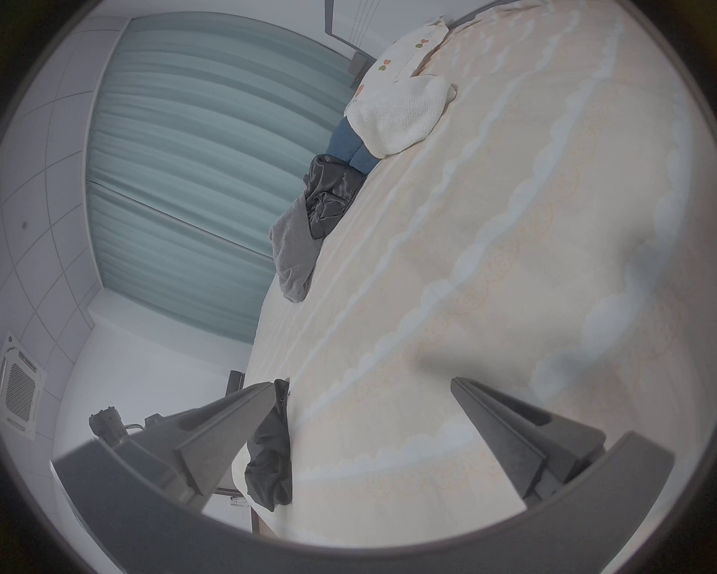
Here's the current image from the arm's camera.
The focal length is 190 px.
Give an estimate of the distance between pixel (214, 234) and pixel (187, 348). [m]
Answer:
roughly 1.67 metres
How much distance separates the camera from pixel (187, 348) (m)?
Answer:
roughly 1.96 metres
Is pixel (214, 269) set back farther from the camera than pixel (236, 352)? Yes or no?
Answer:
no
What depth does the camera see pixel (248, 144) at (m)?
Answer:
roughly 1.06 metres
